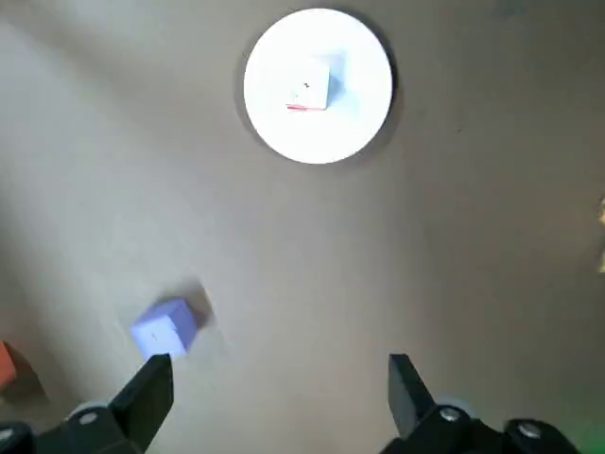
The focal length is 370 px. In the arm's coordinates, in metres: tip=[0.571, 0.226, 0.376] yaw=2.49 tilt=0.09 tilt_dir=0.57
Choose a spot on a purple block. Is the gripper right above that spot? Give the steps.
Purple block: at (164, 325)
Spot straight below the gripper: (306, 216)
Gap right in the picture ≈ -0.189 m
Gap up in the picture ≈ -0.137 m
Picture right, in the arm's axes = (cos(yaw), sin(yaw)) = (cos(2.49), sin(2.49)) = (-0.795, 0.606)
Picture up, in the arm's axes = (-sin(yaw), cos(yaw)) = (-0.606, -0.795)
Move = gap right * picture right + gap up * picture up = -0.189 * (-0.795, 0.606) + (-0.137) * (-0.606, -0.795) = (0.233, -0.006) m
New position = tip + move = (0.571, 0.226) + (0.233, -0.006) = (0.804, 0.220) m
Distance to move = sqrt(0.233^2 + (-0.006)^2) = 0.233 m
Lined up (within 0.02 m)? 0.233 >= 0.02, so no
